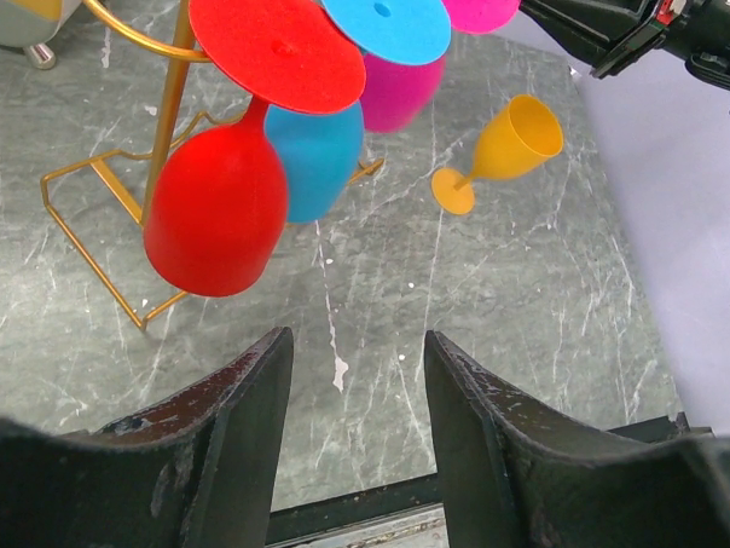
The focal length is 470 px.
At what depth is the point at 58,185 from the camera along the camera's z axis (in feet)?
1.487

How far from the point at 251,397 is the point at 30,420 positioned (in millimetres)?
392

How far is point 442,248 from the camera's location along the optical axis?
0.644m

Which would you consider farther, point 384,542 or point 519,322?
point 519,322

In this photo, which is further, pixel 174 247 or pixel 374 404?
pixel 374 404

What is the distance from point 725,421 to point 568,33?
29.25 inches

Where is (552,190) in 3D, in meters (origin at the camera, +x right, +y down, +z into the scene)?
(0.316, -0.140, 0.796)

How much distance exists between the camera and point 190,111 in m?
0.544

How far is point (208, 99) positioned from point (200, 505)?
567 mm

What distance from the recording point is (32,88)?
1.553 feet

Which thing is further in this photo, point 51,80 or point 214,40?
point 51,80

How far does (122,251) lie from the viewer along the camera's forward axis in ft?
1.509

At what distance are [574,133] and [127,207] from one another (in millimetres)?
787

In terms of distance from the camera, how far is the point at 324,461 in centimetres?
47.8

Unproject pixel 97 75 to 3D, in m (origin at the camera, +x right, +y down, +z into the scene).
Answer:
(-0.290, -0.215, 0.509)

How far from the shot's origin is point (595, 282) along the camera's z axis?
2.506 feet

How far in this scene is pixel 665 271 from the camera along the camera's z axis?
0.828 m
